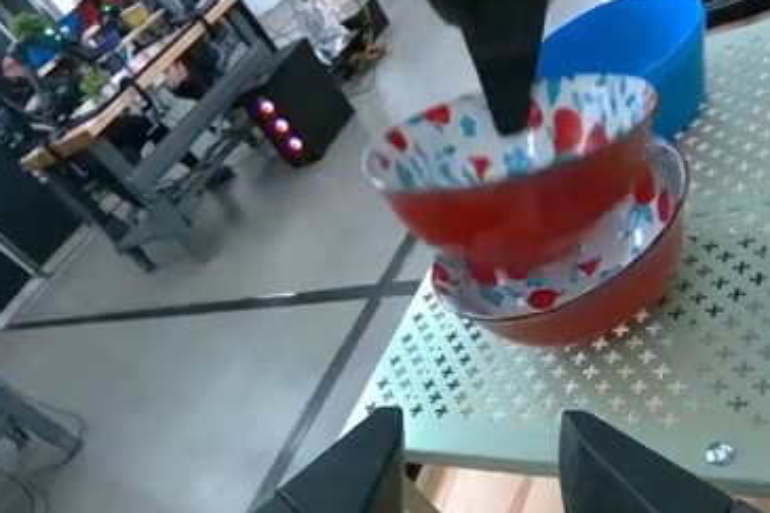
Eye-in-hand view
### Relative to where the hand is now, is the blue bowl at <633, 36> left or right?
Should be right.

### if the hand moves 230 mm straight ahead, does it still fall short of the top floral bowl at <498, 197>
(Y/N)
N

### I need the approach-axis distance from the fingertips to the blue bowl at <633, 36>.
Something like 35.9 cm.

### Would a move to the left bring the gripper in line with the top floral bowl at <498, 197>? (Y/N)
N

